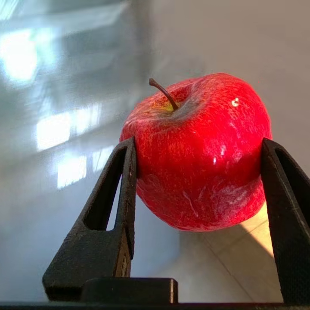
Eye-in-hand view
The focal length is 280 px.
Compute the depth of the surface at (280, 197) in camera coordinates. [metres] I'd estimate 0.085 metres.
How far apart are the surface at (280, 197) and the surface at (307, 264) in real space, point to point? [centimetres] I get 2.4 centimetres.
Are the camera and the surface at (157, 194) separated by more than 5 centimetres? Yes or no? Yes
